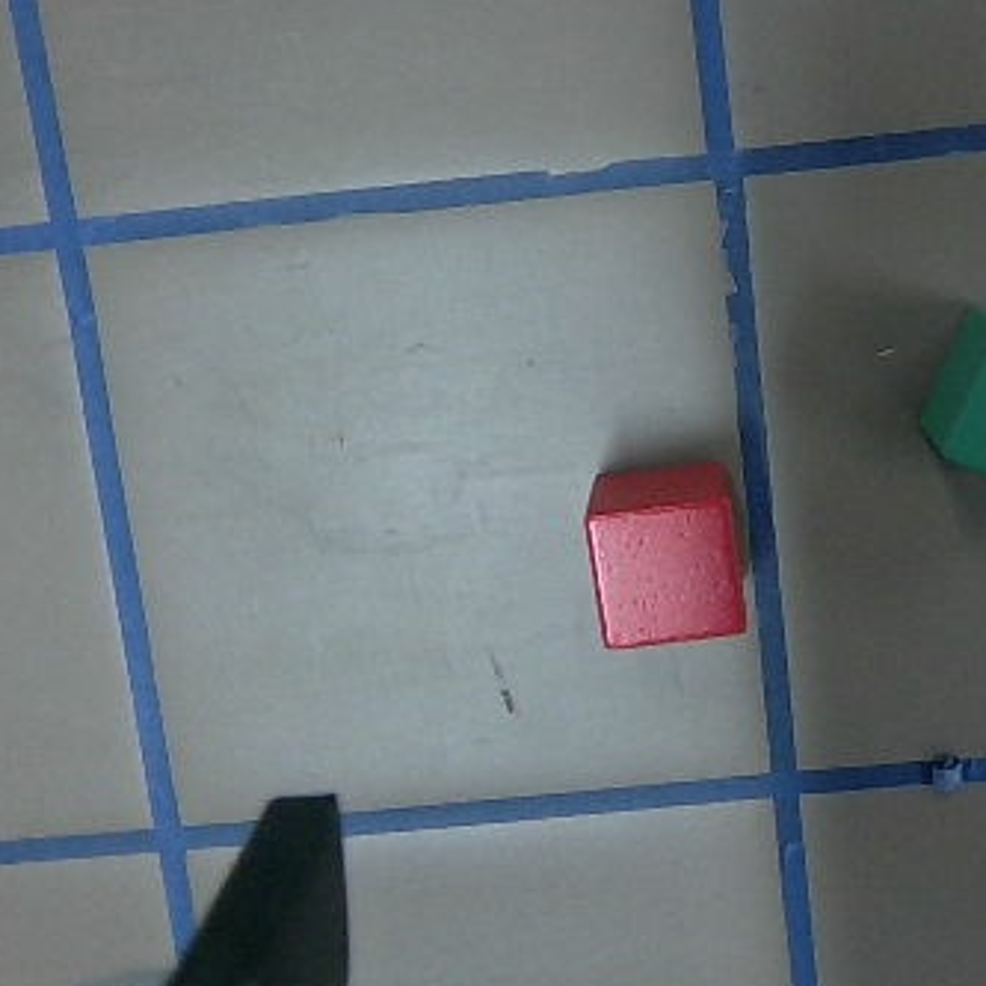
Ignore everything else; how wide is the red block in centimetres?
4.8 centimetres

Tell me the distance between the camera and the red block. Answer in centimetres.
45.7 centimetres

